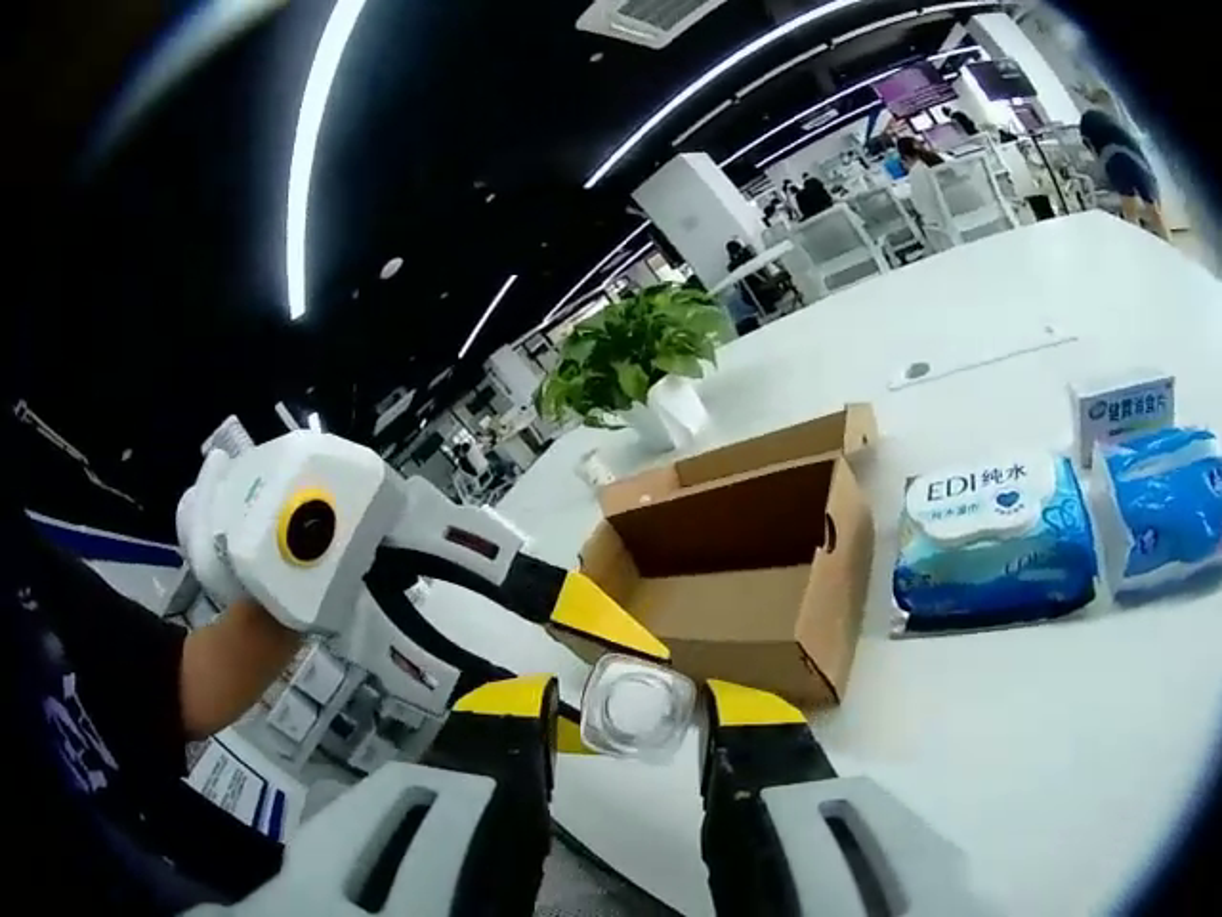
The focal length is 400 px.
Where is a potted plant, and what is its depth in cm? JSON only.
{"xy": [634, 358], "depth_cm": 67.8}
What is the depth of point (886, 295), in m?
0.655
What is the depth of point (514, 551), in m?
0.150
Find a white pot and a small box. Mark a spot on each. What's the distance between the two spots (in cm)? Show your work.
White pot: at (673, 419), depth ~ 74.3 cm
Small box: at (736, 549), depth ~ 38.6 cm
Gap in the image plane ~ 19.3 cm
Depth gap = 74.3 - 38.6 = 35.7 cm
Distance = sqrt(gap in the image plane**2 + depth gap**2) = sqrt(19.3**2 + 35.7**2) = 40.6 cm
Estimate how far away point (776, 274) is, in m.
3.728
